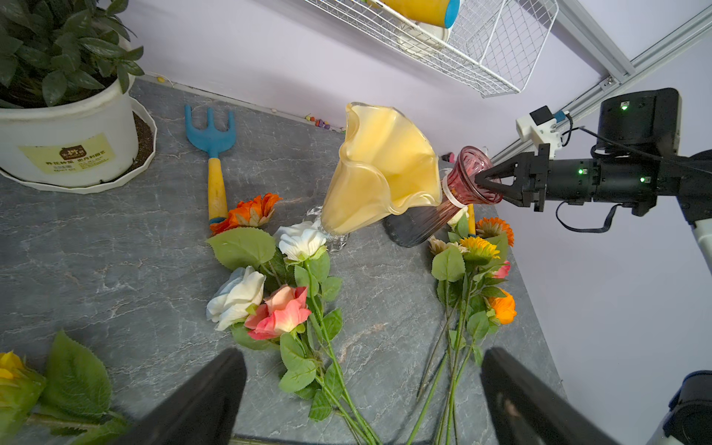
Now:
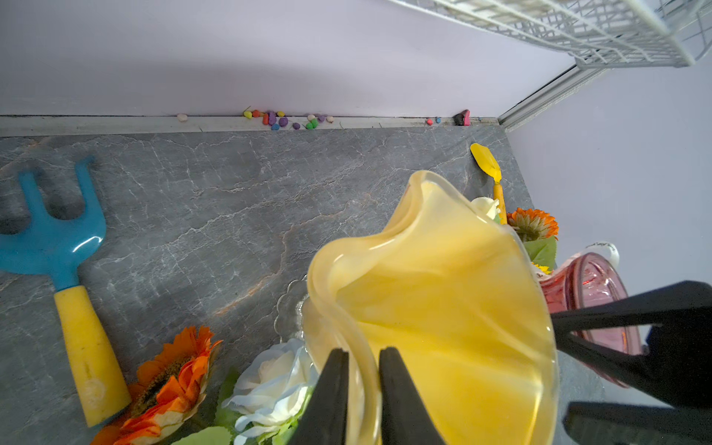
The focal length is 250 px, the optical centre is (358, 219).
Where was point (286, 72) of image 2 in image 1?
[335, 96]
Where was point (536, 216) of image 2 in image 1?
[496, 223]
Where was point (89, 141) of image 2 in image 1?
[232, 106]
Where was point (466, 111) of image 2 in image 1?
[451, 153]
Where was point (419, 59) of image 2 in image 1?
[414, 104]
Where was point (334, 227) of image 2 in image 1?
hidden
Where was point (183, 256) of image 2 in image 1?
[263, 170]
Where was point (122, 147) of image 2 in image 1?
[246, 113]
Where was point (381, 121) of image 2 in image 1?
hidden
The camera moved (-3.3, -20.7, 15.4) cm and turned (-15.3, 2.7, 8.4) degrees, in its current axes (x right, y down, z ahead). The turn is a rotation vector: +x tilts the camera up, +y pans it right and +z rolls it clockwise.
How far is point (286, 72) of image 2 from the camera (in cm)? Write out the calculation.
In image 1: (335, 96)
Lens distortion: small, but non-square pixels can throw off triangulation
Estimated depth ~ 30.6 cm
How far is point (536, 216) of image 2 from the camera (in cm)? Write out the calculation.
In image 1: (496, 223)
Lens distortion: small
Corrected for the turn = (496, 223) rotated by (15.3, -2.7, -8.4) degrees = (481, 136)
Disparity in y = 136 - 216 = -80 px
Pixels from centre = 136 - 219 = -83 px
Depth = (focal length * move down - pixels from centre * move ahead) / disparity = (250 * (-20.7) - (-83) * 15.4) / (-80) = (-5175 - (-1278.2)) / (-80) = -3896.8 / (-80) = 48.7 cm
